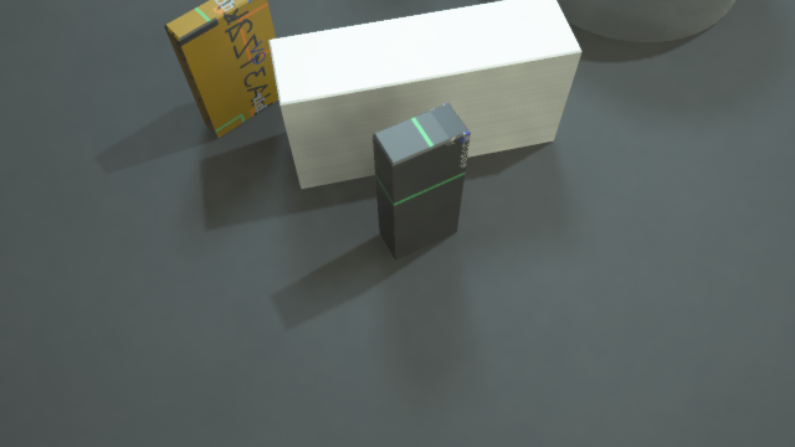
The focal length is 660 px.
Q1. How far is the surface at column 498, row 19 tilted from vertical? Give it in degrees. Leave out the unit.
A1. 90

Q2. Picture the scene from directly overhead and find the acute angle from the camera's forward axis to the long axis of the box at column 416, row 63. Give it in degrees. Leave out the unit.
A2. 79

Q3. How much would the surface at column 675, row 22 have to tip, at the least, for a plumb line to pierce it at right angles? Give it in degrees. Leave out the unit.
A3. 86

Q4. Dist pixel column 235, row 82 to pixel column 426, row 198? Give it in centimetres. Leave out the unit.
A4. 12

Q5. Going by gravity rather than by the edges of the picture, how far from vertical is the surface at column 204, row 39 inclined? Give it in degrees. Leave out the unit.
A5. 0

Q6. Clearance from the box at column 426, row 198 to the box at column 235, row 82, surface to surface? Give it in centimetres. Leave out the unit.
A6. 10

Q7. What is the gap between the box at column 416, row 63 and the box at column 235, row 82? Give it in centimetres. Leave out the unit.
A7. 2

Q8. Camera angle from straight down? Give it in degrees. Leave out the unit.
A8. 30

